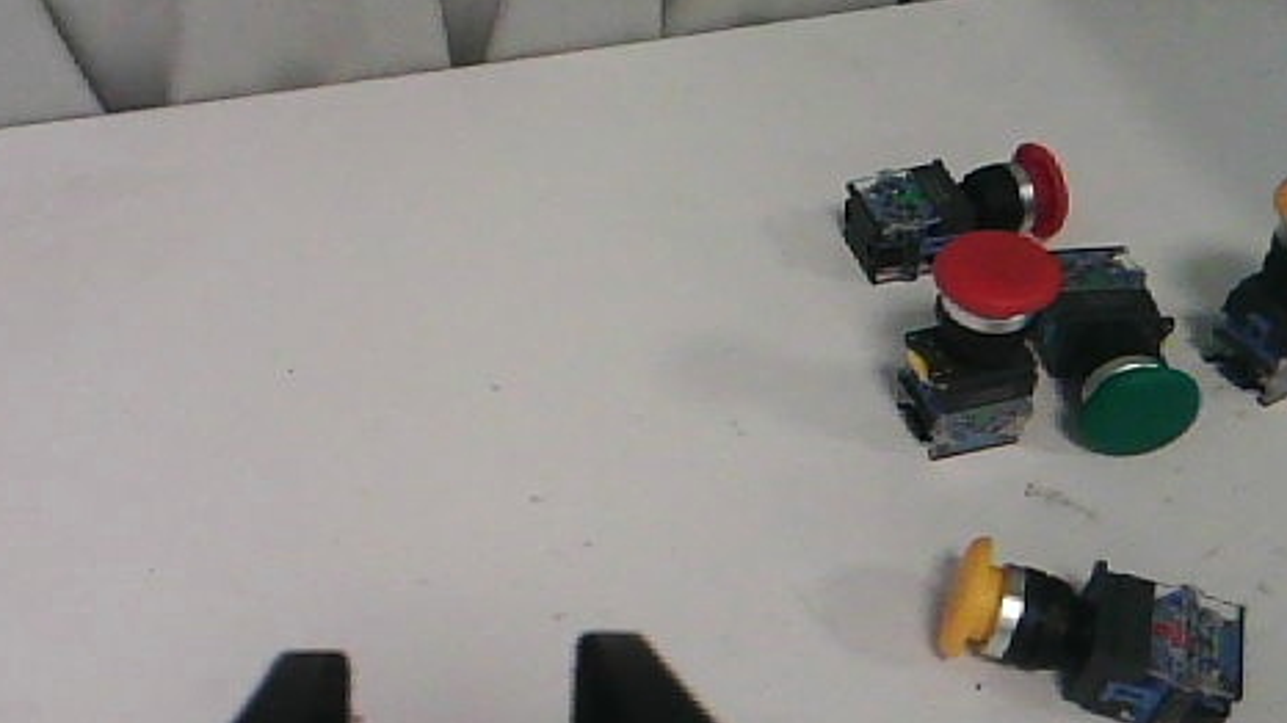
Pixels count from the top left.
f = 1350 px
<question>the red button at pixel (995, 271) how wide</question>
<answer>1.5 in</answer>
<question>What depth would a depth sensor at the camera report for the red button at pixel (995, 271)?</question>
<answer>16.6 in</answer>
